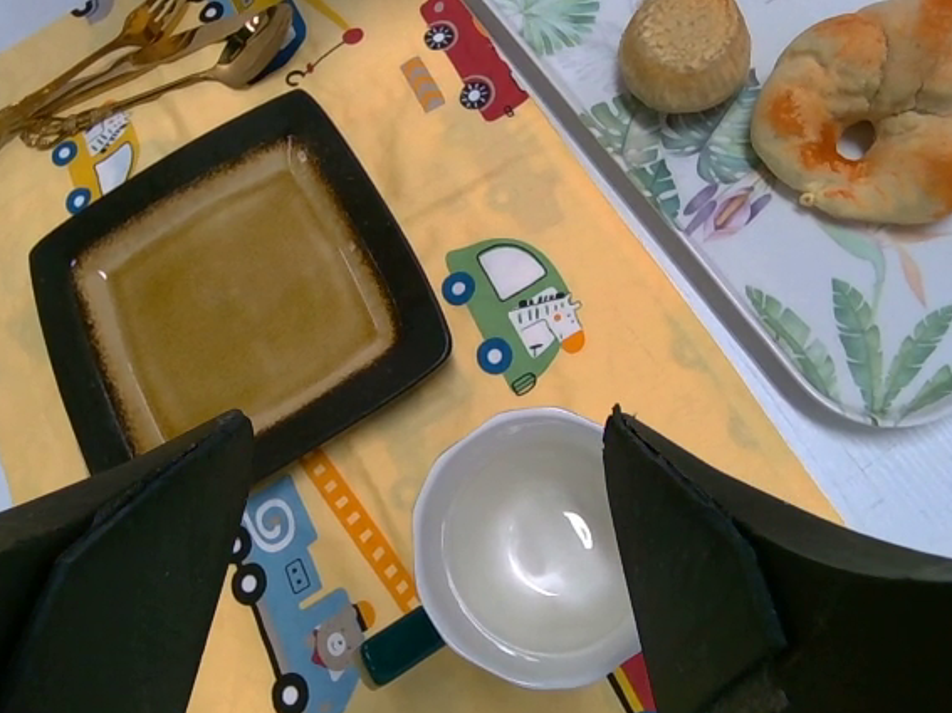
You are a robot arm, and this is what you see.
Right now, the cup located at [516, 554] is sixteen centimetres from the gripper tips.
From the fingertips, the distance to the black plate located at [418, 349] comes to seventeen centimetres.
